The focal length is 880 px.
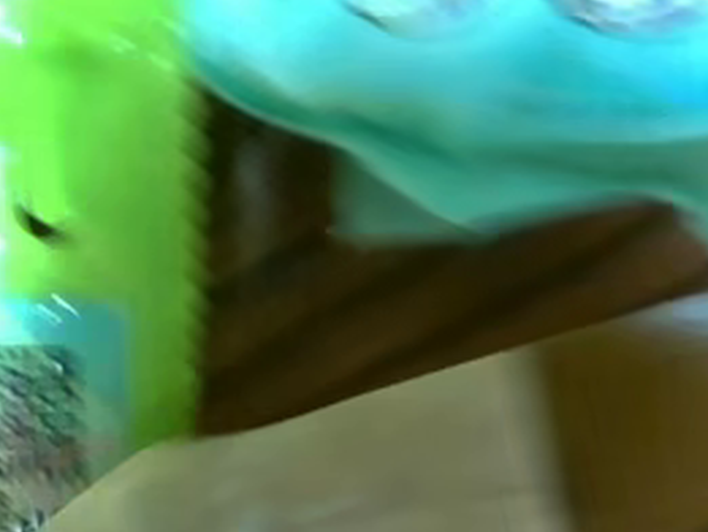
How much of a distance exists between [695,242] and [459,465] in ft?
0.118

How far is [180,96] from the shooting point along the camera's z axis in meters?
0.070

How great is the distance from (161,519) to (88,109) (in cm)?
4.2

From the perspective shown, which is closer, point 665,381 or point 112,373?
point 112,373

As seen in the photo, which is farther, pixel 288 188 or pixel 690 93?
pixel 288 188

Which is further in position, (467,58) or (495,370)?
(495,370)

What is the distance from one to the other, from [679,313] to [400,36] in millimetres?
52

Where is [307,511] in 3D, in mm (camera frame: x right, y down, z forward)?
(-5, 27, 96)

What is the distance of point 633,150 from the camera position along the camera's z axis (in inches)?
3.34

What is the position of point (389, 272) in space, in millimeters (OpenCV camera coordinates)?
(4, 1, 107)

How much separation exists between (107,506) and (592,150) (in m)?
0.055

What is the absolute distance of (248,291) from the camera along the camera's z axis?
10.5 cm

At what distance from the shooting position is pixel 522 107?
0.257ft

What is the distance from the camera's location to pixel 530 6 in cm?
7.4

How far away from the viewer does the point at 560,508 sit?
0.105 m

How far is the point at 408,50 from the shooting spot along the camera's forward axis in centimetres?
7.3

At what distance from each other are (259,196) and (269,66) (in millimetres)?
34

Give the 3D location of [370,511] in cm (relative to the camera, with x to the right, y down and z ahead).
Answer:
(0.2, 2.7, 9.9)

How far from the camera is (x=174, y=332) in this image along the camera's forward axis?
3.10 inches

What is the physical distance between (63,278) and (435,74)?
0.112 ft

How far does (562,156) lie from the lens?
0.273 feet
